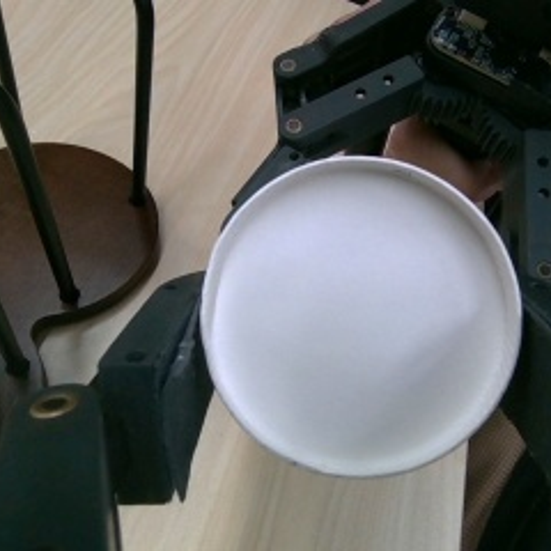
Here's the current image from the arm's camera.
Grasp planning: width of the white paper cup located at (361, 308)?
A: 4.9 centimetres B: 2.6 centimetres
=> A
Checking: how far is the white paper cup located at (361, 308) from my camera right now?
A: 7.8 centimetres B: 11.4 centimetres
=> A
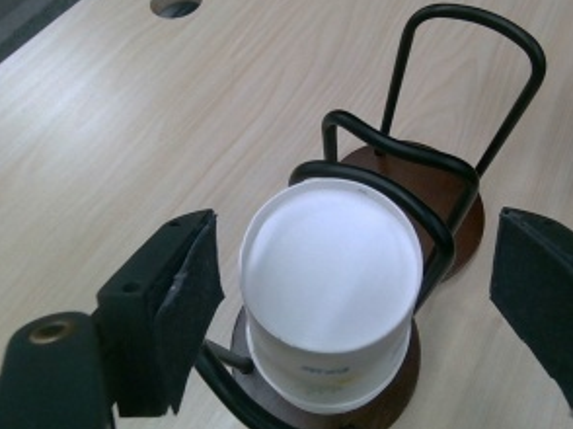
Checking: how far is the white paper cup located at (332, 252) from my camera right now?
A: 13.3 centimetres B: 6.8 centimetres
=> A
